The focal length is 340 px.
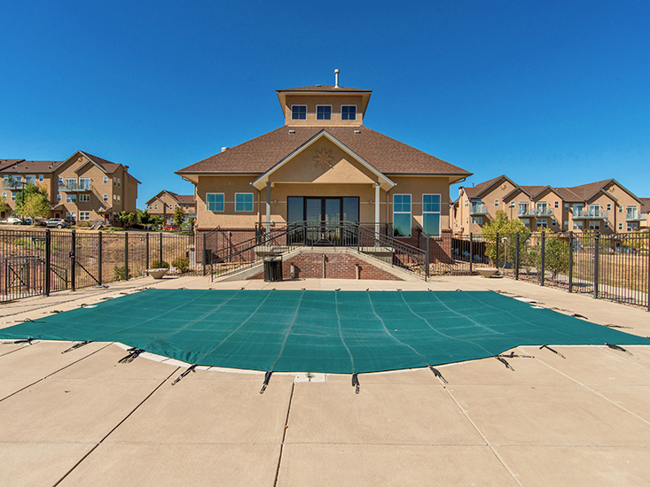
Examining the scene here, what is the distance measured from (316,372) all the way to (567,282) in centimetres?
1240

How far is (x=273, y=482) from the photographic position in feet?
8.19

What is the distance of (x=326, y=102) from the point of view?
20841 mm

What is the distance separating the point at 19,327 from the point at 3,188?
250ft

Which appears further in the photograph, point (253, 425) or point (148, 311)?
point (148, 311)

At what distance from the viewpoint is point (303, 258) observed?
1424 centimetres

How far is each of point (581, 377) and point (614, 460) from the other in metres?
1.89

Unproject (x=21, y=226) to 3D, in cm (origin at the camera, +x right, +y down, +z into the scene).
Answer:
(-4134, -240, 4513)

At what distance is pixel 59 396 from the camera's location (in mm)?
3768

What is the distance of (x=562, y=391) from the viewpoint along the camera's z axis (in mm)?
4025

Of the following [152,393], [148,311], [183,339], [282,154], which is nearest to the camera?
[152,393]

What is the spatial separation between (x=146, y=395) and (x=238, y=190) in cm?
1499

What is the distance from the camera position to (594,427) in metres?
3.30

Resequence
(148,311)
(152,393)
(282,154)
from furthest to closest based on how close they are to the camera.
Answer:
(282,154), (148,311), (152,393)

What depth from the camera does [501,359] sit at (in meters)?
4.97

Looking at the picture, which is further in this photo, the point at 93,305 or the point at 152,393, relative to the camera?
the point at 93,305

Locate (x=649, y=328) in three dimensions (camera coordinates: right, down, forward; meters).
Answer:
(6.46, 1.68, 6.81)

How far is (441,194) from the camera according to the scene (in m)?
17.9

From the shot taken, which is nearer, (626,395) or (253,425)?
(253,425)

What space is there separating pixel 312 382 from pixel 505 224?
30.8 m

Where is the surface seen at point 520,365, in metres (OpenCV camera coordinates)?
(2.78, 1.72, 4.82)

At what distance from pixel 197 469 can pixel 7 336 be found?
5.49 m

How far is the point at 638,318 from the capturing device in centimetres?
769
